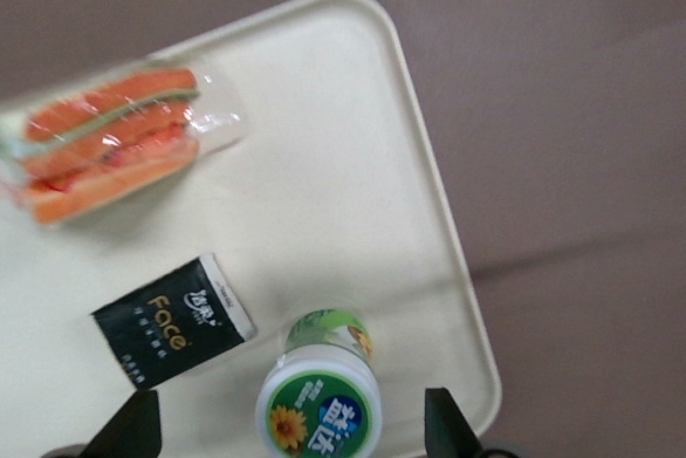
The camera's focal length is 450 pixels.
| the lid separation from fingertips | 3.7 centimetres |
| the tray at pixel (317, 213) side-to-side offset from the fingertips | Right by 0.5 centimetres |
| approach-axis distance from the gripper tips to the tray | 11.7 centimetres |
| hand-cam up/down offset from the tool axis to the tray | Up by 5.3 centimetres |
